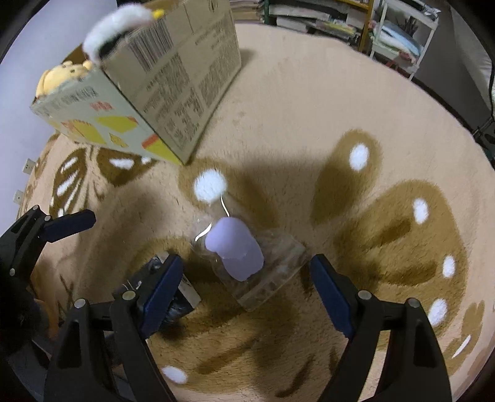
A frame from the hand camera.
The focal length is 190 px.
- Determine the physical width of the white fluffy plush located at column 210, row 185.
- Looks like 1.1 inches.
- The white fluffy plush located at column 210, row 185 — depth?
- 5.8 inches.
